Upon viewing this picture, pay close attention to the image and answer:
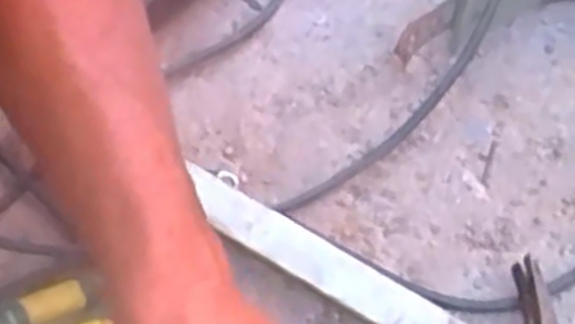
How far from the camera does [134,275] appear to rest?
313 mm

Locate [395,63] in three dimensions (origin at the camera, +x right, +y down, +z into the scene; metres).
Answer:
(0.071, -0.065, 0.600)

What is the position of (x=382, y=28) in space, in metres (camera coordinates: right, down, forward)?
(0.064, -0.090, 0.614)

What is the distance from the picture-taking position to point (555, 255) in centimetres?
54.7

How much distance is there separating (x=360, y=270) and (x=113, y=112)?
0.221m

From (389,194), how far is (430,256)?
1.80 inches

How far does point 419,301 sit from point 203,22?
0.779 ft

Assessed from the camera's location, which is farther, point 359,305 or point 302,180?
point 302,180

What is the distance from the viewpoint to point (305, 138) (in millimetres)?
571

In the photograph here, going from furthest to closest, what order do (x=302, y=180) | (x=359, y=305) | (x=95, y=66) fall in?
(x=302, y=180), (x=359, y=305), (x=95, y=66)

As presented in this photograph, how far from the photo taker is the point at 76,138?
328mm

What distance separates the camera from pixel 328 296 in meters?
0.496

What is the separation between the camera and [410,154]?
571 mm

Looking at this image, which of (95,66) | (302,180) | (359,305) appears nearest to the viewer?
(95,66)

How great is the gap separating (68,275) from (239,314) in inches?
8.15

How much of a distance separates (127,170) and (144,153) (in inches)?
0.42

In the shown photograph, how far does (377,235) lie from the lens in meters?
0.545

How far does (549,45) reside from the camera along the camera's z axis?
2.015ft

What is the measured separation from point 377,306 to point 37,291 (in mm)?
185

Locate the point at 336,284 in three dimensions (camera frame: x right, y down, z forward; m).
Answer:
(0.026, 0.067, 0.497)

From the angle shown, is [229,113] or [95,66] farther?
[229,113]

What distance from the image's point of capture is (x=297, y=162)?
1.841 ft

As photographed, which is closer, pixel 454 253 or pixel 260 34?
pixel 454 253
